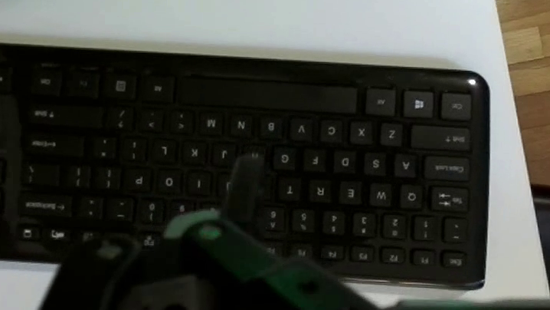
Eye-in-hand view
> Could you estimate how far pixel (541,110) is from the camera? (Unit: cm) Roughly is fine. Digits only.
105
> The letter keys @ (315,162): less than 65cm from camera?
yes
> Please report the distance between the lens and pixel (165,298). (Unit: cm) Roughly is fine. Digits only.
12
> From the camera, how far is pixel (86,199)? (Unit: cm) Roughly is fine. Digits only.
36
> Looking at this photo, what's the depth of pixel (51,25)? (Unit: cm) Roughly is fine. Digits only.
38
